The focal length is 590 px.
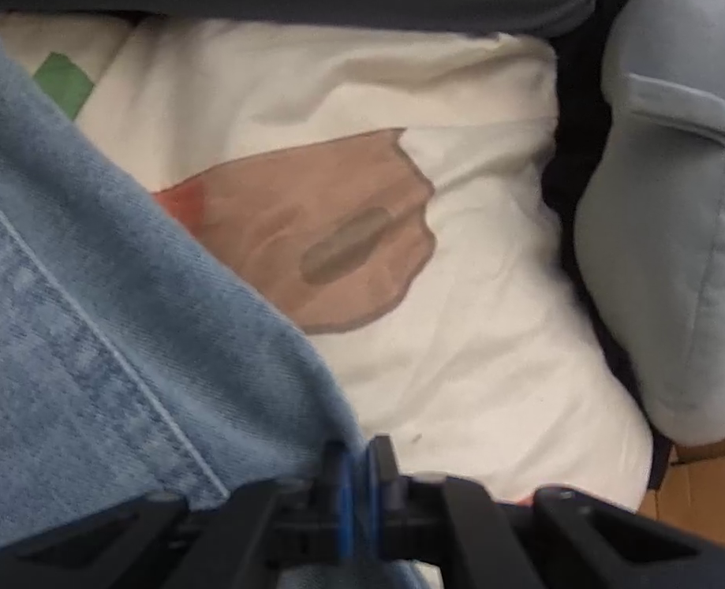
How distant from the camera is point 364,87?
210mm

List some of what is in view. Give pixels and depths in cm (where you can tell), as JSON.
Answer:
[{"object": "cream printed cushion", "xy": [438, 199]}, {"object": "grey plush toy", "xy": [698, 199], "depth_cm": 19.4}]

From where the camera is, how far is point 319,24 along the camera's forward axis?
20.5cm

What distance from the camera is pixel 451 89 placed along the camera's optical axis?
22.5cm

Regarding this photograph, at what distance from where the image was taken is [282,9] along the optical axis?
19.9 centimetres

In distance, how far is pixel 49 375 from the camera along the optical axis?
12.4cm

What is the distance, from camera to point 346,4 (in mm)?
203

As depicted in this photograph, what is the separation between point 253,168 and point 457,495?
0.14 m

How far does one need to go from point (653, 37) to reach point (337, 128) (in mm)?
133

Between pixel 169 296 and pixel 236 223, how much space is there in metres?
0.06

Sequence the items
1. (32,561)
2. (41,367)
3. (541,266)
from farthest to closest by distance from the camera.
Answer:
(541,266)
(41,367)
(32,561)

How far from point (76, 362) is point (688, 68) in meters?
0.23

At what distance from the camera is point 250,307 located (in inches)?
5.46

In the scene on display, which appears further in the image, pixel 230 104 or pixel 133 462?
pixel 230 104

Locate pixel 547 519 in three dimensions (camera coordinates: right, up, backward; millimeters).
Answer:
(29, -35, -84)

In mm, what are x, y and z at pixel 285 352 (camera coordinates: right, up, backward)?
(-19, -14, -139)

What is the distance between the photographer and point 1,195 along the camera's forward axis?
0.13 m
